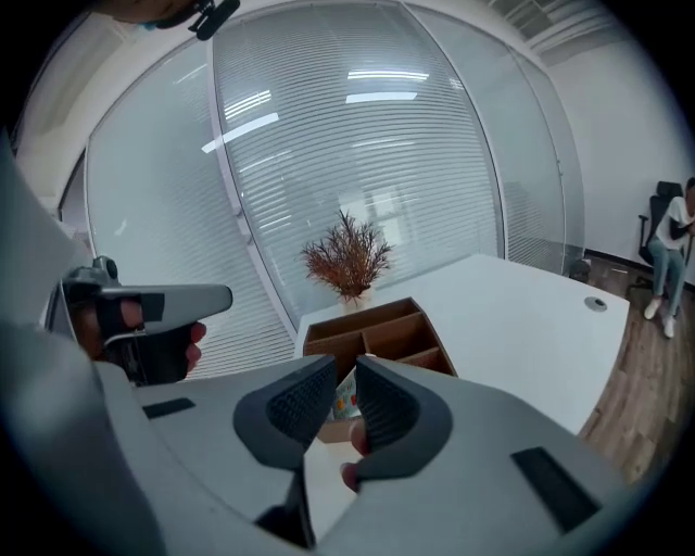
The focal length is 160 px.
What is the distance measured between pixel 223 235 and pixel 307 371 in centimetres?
61.2

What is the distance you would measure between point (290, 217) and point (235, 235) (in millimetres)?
206

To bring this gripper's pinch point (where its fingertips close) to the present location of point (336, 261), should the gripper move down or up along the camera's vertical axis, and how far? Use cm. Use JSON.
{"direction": "up", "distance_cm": 9.2}

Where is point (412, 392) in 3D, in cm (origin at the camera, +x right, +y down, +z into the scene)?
(2.8, 5.1, 6.1)

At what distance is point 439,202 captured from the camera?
1.820 ft

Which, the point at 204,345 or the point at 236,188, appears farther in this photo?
the point at 204,345

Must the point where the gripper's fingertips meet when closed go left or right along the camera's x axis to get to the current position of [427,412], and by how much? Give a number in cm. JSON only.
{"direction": "right", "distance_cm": 3.6}

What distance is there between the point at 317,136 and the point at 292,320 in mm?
662

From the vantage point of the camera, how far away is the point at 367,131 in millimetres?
456

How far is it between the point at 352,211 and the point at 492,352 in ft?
1.739

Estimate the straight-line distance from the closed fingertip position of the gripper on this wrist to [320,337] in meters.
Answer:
0.196

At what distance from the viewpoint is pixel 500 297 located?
0.332 meters

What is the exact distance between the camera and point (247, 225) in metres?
0.472

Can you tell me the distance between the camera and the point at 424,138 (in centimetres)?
47.8

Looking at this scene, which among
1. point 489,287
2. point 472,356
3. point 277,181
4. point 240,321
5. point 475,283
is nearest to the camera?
point 472,356

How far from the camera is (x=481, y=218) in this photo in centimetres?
59.6

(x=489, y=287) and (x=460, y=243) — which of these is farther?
(x=460, y=243)

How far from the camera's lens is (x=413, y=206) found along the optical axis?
21.61 inches

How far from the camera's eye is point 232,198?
0.441 meters

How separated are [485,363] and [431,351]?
0.141m

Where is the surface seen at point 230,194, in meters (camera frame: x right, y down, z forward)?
(-0.384, -0.269, 0.437)

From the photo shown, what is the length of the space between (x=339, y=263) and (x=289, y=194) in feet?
0.994

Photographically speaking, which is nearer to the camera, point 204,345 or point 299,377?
point 299,377

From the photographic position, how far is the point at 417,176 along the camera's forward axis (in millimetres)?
518

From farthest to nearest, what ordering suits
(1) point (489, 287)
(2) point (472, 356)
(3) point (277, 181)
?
(3) point (277, 181), (1) point (489, 287), (2) point (472, 356)

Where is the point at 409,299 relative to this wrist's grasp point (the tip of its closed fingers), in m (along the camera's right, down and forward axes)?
(0.114, -0.014, 0.167)

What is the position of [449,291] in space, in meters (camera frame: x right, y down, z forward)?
(0.301, 0.044, 0.444)
